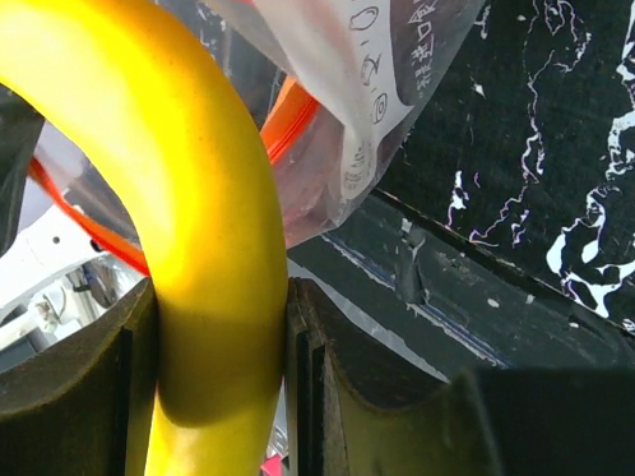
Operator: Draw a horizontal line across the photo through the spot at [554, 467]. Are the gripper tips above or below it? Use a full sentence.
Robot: The gripper tips appear above the spot at [554, 467] in the photo.
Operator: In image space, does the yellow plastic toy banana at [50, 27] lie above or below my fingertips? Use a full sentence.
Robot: In the shot, the yellow plastic toy banana at [50, 27] is above the fingertips.
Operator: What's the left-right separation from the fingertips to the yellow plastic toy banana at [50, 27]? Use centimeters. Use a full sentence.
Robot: The side-to-side move that centers the gripper on the yellow plastic toy banana at [50, 27] is 3.0 cm left.
